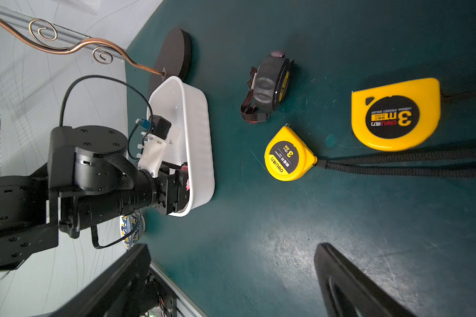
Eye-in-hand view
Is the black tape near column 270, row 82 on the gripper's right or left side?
right
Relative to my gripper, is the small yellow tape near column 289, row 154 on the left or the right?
right
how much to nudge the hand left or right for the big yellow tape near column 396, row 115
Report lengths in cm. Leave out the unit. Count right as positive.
14.4
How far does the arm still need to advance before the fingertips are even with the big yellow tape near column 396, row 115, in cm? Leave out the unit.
8.9
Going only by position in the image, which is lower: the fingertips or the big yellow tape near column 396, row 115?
the fingertips
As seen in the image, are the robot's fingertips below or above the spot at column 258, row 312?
above
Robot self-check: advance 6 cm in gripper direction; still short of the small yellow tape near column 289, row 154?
yes
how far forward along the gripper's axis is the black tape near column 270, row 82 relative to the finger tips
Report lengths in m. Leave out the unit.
0.153
